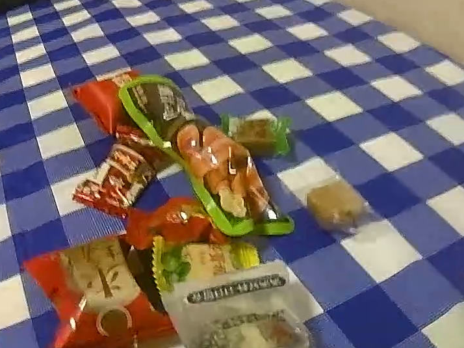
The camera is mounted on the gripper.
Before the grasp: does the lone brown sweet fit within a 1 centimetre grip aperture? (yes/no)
No
